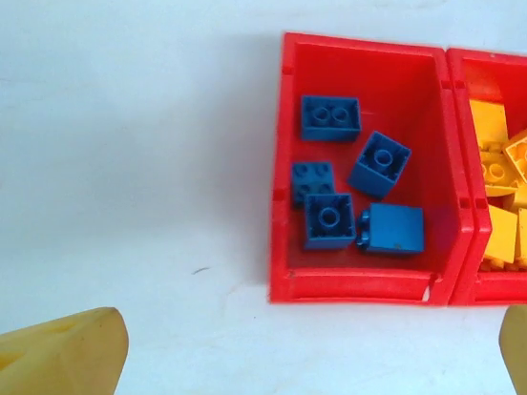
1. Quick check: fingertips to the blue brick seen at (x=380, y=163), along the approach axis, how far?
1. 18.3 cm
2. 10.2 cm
1. 18.3 cm
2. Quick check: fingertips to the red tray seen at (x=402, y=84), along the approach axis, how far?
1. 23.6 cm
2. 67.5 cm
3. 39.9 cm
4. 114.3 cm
1. 23.6 cm
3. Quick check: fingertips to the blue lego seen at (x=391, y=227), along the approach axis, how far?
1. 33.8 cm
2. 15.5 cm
2. 15.5 cm
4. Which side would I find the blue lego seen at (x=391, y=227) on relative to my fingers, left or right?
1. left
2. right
2. right
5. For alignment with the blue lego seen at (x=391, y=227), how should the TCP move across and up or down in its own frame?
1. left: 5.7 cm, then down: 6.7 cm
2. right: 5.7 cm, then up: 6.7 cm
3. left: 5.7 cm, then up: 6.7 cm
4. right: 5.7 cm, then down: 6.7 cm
4. right: 5.7 cm, then down: 6.7 cm
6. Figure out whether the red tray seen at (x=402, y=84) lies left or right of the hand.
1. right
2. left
1. right
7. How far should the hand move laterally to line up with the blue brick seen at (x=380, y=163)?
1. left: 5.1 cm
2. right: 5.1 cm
2. right: 5.1 cm
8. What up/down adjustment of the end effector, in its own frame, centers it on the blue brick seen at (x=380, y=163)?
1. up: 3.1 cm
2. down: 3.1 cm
2. down: 3.1 cm
